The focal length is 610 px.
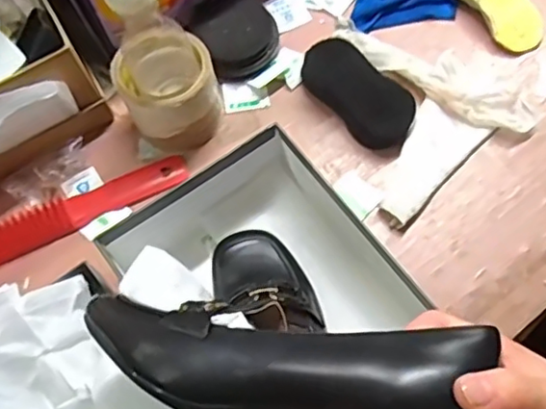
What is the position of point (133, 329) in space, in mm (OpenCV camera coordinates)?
(-76, 69, 349)

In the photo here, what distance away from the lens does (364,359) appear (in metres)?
0.30

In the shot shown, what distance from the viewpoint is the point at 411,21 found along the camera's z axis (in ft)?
2.21

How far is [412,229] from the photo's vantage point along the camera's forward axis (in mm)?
573

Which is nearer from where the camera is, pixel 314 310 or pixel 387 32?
pixel 314 310

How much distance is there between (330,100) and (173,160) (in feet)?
0.54

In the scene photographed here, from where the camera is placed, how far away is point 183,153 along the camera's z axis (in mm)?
617

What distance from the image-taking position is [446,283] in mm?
541

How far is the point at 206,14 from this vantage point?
66.4cm

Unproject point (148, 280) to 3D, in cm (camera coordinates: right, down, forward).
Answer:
(-9.2, 5.7, 47.4)

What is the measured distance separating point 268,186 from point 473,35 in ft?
0.96

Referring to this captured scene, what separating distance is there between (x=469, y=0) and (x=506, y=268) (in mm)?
296

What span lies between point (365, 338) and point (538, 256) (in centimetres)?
30.7

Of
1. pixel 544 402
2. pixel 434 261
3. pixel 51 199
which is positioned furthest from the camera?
pixel 51 199

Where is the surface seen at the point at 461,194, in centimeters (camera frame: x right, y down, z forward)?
(18.4, -0.9, 57.9)

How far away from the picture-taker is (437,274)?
54.5cm

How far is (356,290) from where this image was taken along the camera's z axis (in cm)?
53.0

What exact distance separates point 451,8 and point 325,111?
7.53 inches

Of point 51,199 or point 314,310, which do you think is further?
point 51,199

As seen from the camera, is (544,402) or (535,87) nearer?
(544,402)

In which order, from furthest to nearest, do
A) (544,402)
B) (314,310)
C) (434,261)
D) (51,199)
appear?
(51,199), (434,261), (314,310), (544,402)

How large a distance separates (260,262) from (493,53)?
353 mm

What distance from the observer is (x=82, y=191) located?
2.031 ft
